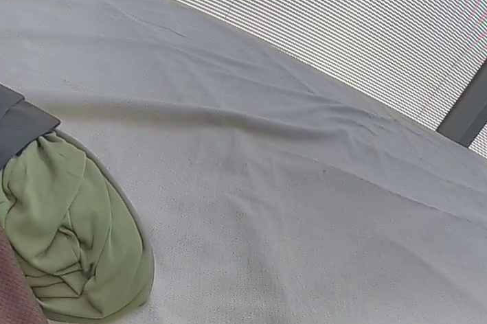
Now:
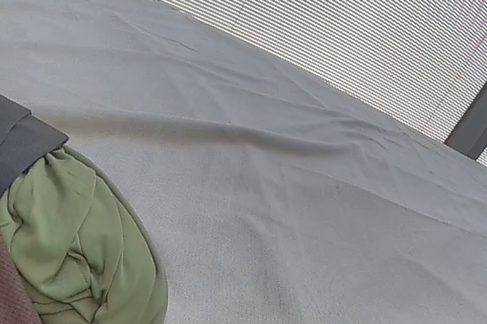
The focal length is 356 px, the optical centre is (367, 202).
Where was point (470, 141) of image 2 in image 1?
[461, 128]
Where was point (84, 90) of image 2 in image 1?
[76, 76]
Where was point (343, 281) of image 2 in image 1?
[326, 261]
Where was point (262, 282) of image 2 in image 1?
[246, 260]
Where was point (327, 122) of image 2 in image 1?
[317, 108]
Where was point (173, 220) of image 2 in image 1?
[161, 200]
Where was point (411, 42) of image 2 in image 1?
[403, 30]
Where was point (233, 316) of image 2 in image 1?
[217, 291]
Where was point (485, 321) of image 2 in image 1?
[468, 302]
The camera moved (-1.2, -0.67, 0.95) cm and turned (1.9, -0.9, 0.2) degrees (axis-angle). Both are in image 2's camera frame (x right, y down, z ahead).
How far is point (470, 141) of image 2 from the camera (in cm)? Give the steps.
In image 1: (461, 128)
Lens distortion: small
Without the rotation = (461, 128) rotated by (-1.9, 0.9, -0.2) degrees = (466, 140)
Parallax in x = 466 - 470 = -4 px, too small to triangulate
Depth by eye: about 145.5 cm
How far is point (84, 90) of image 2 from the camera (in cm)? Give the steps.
In image 1: (76, 76)
Lens distortion: too large to triangulate
Depth by eye: about 32.5 cm
